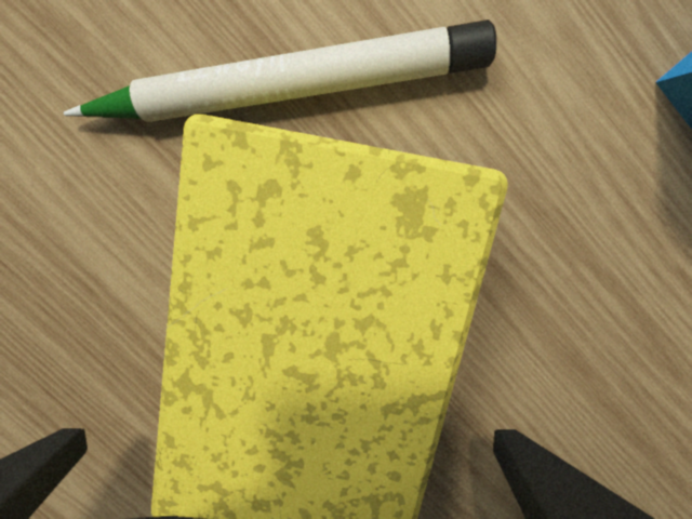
Under 7 centimetres from the camera, the pen at (301, 74)? (yes/no) -> No.
How far is the sponge at (314, 322) from where the picture was taken? -> Approximately 9.5 centimetres.
In this image, which is closer: point (535, 310) or point (471, 275)? -> Point (471, 275).
